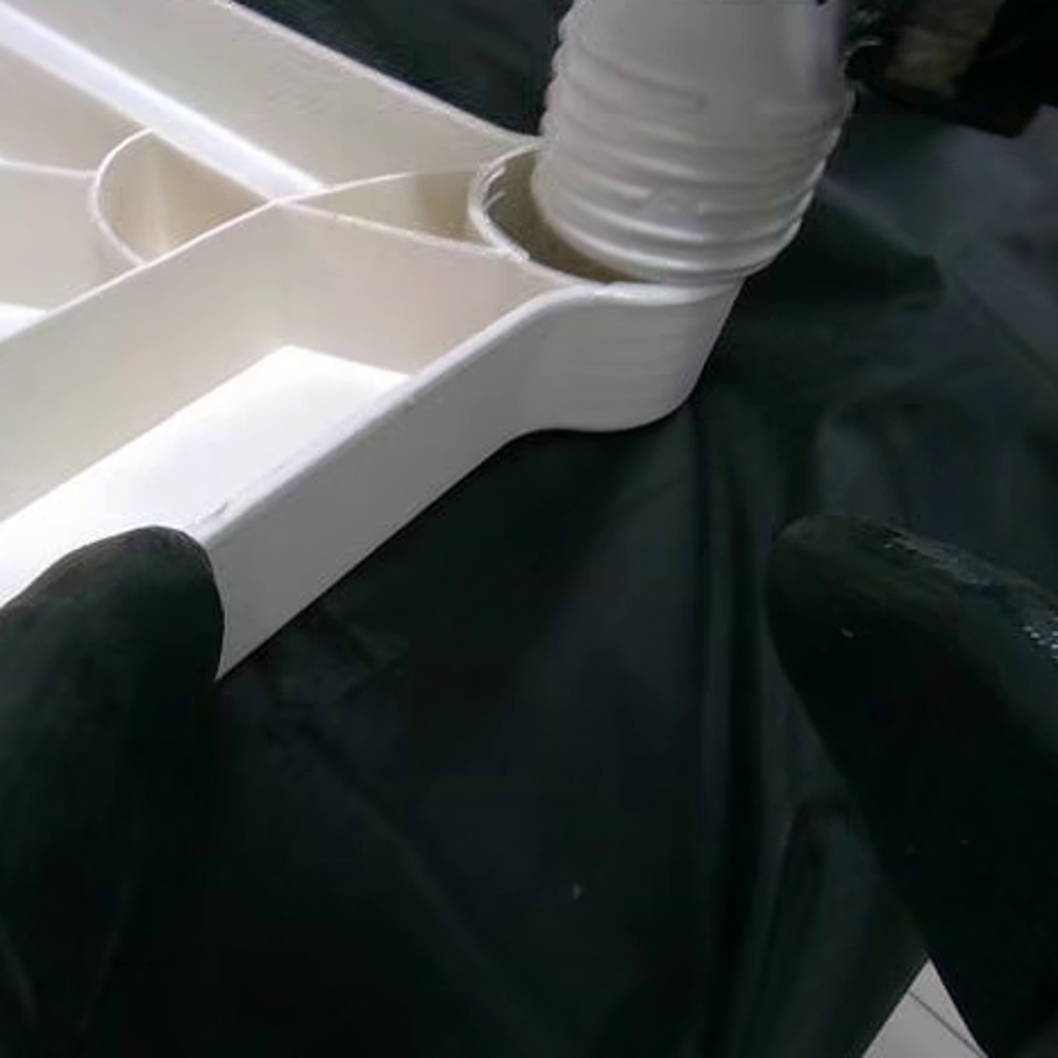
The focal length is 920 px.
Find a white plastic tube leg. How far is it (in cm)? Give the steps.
Pixel: (698, 94)
Endpoints: (550, 102), (826, 155)
Span in the image = sqrt((826 - 550)^2 + (155 - 102)^2) = 281 px
Physical span ≈ 5.3 cm
Depth = focal length * physical span / span in the image = 920 * 5.3 / 281 = 17.4 cm
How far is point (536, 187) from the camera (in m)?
0.19
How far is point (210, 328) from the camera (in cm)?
19.3
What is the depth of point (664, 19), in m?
0.15
